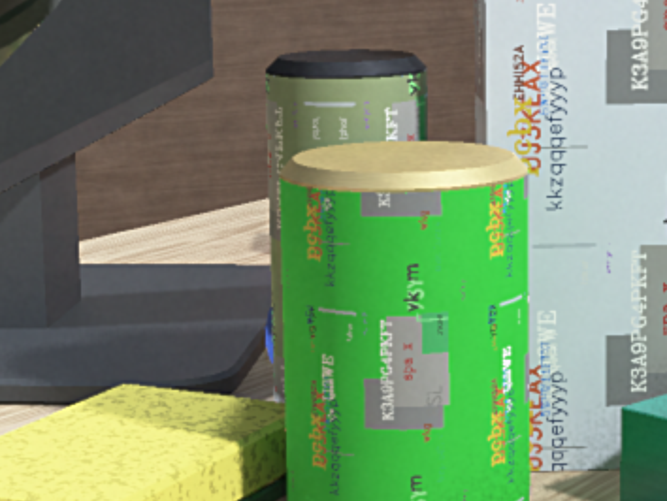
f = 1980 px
From the lens, the can at pixel 406,339 is about 56.0cm away.
Going straight from the can at pixel 406,339 to the surface at 652,341 covers 11.1cm.
The surface at 617,498 lies at roughly 61.6cm from the camera.
In camera coordinates, the surface at 551,234 has a depth of 62.8cm.
